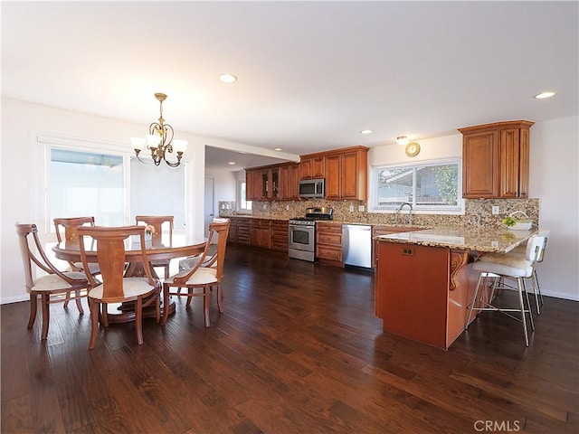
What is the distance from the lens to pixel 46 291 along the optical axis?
2391 millimetres

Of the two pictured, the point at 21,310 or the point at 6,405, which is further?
the point at 21,310

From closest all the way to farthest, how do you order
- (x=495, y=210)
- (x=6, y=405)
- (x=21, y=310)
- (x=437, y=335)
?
1. (x=6, y=405)
2. (x=437, y=335)
3. (x=21, y=310)
4. (x=495, y=210)

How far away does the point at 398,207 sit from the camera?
5.30 metres

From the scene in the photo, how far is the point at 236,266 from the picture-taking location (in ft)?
17.7

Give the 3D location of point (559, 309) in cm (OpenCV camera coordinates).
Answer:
(308, 106, 326)

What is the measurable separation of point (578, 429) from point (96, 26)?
3620 mm

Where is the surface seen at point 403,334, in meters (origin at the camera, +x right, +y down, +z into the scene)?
(1.01, 1.04, 2.55)

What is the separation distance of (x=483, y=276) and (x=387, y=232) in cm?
214

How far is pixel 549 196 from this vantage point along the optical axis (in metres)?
3.77

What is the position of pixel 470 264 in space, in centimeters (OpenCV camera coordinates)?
(169, 44, 267)

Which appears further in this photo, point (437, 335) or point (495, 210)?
point (495, 210)

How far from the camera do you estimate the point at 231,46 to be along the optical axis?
2.05 metres

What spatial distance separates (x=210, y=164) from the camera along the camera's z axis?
26.3 feet

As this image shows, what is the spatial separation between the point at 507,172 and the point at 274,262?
13.3 ft

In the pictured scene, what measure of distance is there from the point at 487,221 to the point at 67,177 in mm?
5805

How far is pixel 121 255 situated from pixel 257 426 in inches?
62.1

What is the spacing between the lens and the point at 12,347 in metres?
2.24

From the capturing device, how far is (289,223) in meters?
6.45

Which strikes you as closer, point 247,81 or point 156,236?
point 247,81

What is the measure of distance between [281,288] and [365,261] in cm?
188

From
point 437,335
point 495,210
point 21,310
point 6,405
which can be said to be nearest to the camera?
point 6,405

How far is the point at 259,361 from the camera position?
2.11 metres
